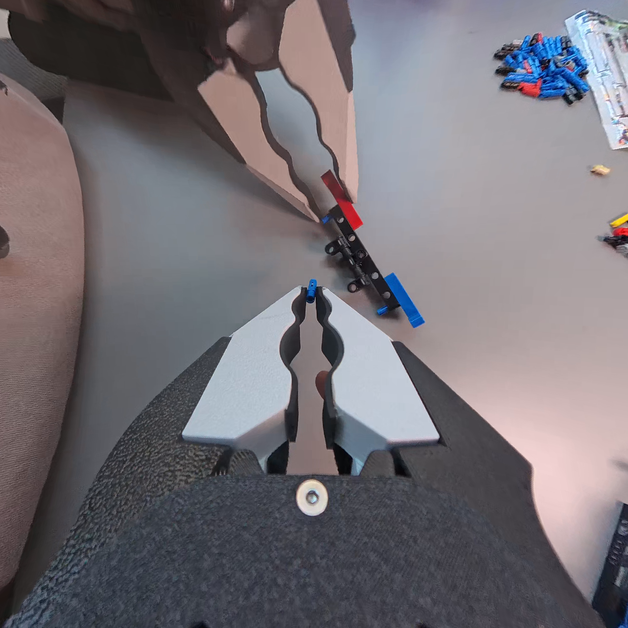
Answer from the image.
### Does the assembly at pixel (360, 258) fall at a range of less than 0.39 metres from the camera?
yes

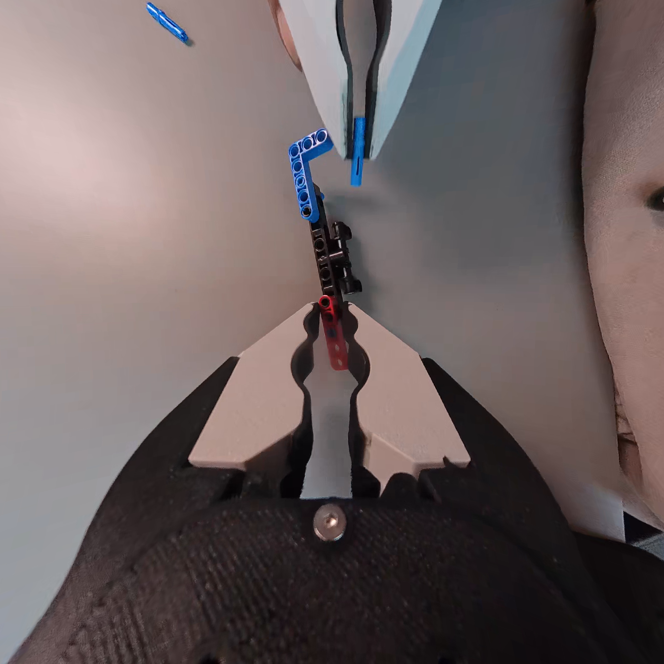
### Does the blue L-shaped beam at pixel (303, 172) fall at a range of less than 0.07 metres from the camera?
no

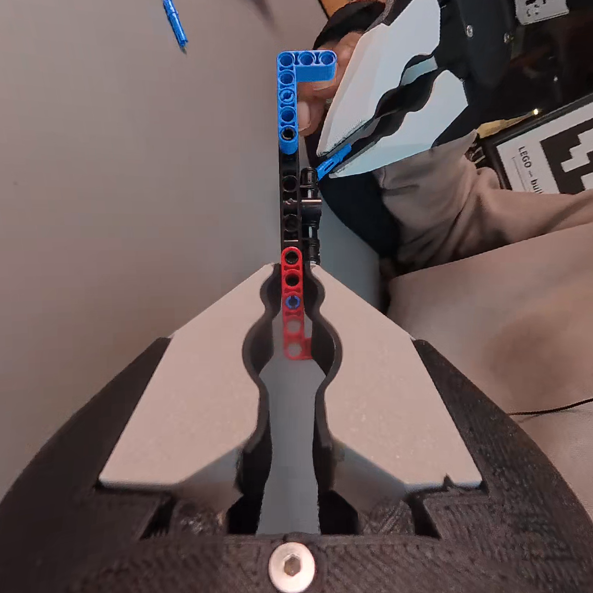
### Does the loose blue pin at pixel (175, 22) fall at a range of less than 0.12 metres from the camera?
no

